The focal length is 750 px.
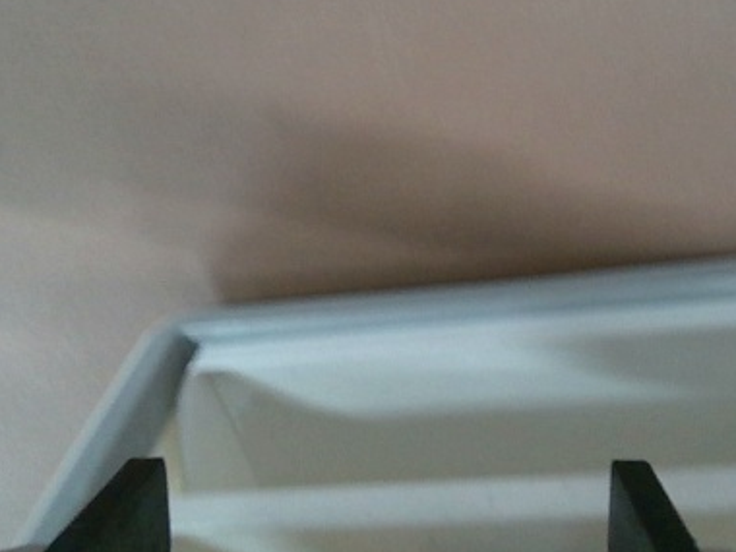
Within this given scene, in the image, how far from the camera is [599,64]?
0.21 meters

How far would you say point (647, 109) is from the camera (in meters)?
0.22

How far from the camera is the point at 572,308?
9.59 inches

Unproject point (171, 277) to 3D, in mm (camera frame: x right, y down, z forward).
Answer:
(-74, 0, 296)

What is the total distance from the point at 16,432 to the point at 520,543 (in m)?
0.27

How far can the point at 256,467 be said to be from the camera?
30.8 centimetres

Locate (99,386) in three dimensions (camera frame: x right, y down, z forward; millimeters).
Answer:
(-116, 47, 341)

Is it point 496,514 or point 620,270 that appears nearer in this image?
point 496,514

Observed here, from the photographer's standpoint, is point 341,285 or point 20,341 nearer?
point 341,285

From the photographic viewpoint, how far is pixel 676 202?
0.23 metres

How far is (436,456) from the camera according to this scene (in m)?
0.29

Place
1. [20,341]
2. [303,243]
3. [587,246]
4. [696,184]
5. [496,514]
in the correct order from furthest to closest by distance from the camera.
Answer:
[20,341] → [303,243] → [587,246] → [696,184] → [496,514]

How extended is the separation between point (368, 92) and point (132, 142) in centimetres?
8.6

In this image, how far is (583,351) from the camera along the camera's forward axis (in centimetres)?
24.5

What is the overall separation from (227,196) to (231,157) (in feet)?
0.05

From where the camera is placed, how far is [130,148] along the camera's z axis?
0.865ft

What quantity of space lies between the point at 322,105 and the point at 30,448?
0.24 meters

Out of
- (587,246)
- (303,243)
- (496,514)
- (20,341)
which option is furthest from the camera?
(20,341)

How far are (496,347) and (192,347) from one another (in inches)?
4.38

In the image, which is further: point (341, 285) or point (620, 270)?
point (341, 285)

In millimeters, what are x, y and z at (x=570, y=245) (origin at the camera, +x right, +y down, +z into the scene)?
(69, -10, 250)

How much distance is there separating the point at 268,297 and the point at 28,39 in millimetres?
120

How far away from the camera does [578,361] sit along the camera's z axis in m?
0.25
